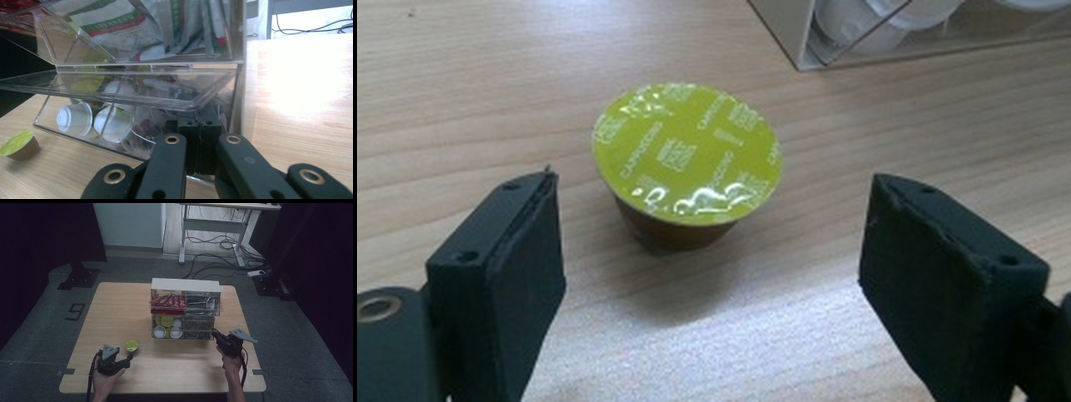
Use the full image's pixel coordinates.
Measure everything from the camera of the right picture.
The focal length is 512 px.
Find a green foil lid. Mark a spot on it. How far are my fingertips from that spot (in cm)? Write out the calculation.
Where the fingertips would meet: pixel (726, 225), depth ≈ 11.2 cm
Green foil lid: pixel (686, 165), depth ≈ 13.7 cm
Forward = object depth - fingertip depth = 13.7 - 11.2 = 2.5 cm
Right of the fingertips ≈ -0.8 cm
Down from the fingertips ≈ -1.6 cm
Distance = sqrt(forward^2 + right^2 + down^2) = sqrt(2.5^2 + (-0.8)^2 + (-1.6)^2) = 3.1 cm
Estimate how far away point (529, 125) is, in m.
0.187
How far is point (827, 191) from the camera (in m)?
0.187
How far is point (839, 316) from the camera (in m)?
0.158
